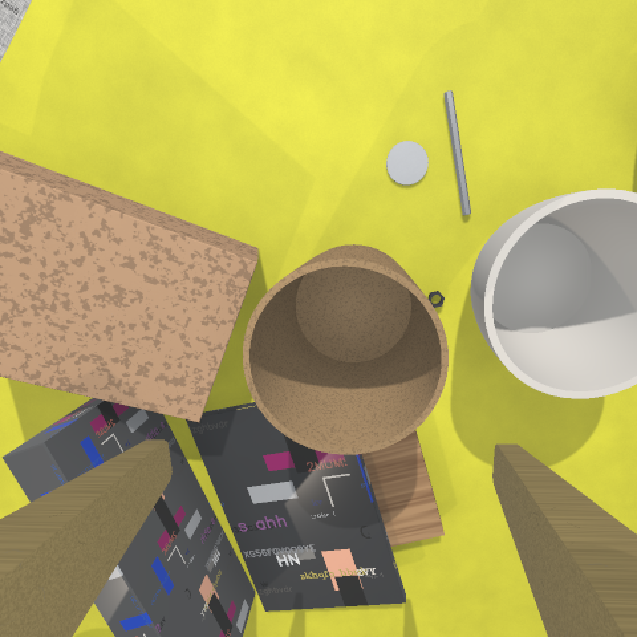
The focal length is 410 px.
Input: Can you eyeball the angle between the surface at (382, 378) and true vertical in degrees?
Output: 1
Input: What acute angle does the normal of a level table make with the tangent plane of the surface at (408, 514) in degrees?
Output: 90
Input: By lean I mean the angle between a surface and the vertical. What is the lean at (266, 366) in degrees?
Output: 0
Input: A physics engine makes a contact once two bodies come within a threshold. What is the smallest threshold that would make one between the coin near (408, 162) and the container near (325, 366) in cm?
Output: 4.2
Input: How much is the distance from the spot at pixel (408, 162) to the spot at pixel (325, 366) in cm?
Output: 13.5
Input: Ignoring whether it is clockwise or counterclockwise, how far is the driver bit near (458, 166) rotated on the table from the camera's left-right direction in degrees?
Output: 76
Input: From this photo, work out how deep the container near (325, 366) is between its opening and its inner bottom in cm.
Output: 10.7
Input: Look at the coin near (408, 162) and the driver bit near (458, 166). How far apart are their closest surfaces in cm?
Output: 1.5
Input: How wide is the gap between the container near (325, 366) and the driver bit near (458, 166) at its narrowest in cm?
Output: 5.0
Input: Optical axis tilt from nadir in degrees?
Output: 15
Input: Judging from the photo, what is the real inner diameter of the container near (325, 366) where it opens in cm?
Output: 7.8
